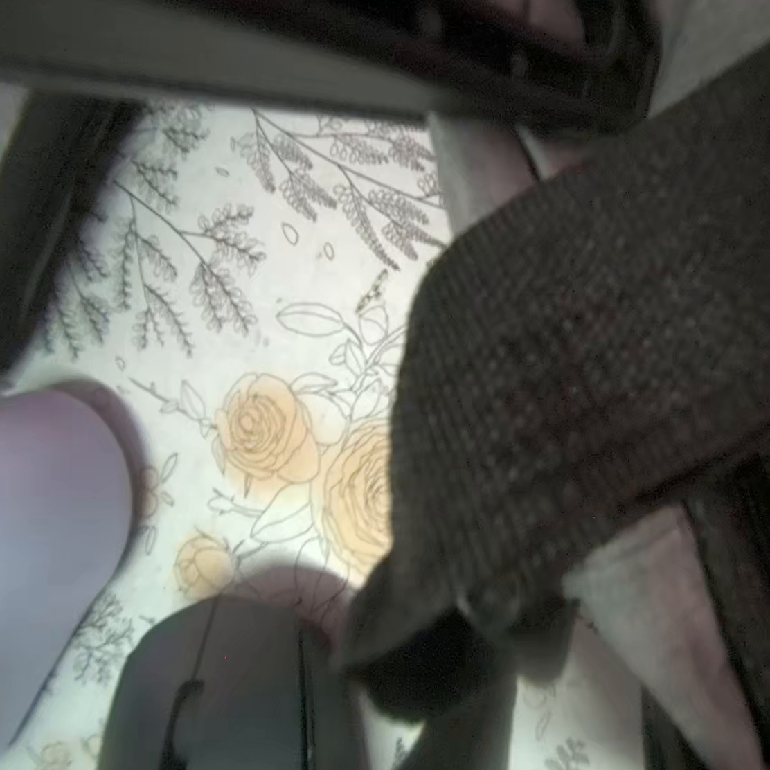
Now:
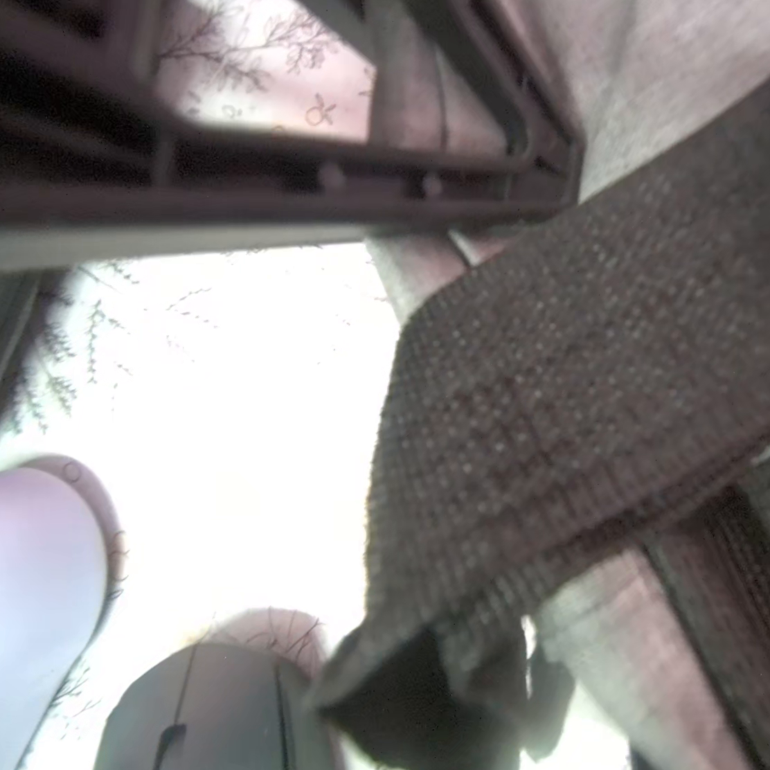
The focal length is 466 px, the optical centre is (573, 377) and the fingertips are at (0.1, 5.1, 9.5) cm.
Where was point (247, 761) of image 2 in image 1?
[265, 727]
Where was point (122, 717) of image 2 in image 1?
[140, 664]
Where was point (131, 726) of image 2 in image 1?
[148, 675]
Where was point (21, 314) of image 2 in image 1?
[55, 224]
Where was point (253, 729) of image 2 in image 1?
[273, 695]
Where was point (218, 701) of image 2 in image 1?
[238, 660]
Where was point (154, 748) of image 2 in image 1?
[170, 702]
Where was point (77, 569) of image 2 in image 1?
[101, 502]
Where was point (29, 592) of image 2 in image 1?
[53, 520]
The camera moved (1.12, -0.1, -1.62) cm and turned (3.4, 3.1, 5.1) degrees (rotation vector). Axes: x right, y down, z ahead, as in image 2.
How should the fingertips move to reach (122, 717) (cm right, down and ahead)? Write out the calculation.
Match in image 1: (140, 664)
Lens distortion: small
Without the rotation = (140, 664) rotated by (-3.4, -3.1, -5.1) degrees = (102, 764)
Shift in y = 764 - 717 = 47 px
Pixels from centre = 764 - 377 = 387 px
Depth = (focal length * move down - pixels from centre * move ahead) / shift = (466 * (-0.1) - 387 * (-1.62)) / 47 = (-46.6 - (-626.94)) / 47 = 580.34 / 47 = 12.3 cm
Right of the camera: about -11.9 cm
Down from the camera: about 8.4 cm
From the fingertips = (right, down, depth) - fingertips = (-11.9, 8.4, 12.3) - (0.1, 5.1, 9.5) = (-12.0, 3.3, 2.8) cm
Would the fingertips close on that exact spot? no
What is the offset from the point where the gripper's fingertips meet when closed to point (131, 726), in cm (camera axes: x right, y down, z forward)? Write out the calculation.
Match in image 1: (148, 675)
Lens distortion: small
Without the rotation = (148, 675) rotated by (-3.4, -3.1, -5.1) degrees = (111, 775)
Shift in y = 775 - 726 = 49 px
Pixels from centre = 775 - 377 = 398 px
Depth = (focal length * move down - pixels from centre * move ahead) / shift = (466 * (-0.1) - 398 * (-1.62)) / 49 = (-46.6 - (-644.76)) / 49 = 598.16 / 49 = 12.2 cm
Right of the camera: about -11.6 cm
Down from the camera: about 8.6 cm
From the fingertips = (right, down, depth) - fingertips = (-11.6, 8.6, 12.2) - (0.1, 5.1, 9.5) = (-11.7, 3.5, 2.7) cm
Would the fingertips close on that exact spot? no
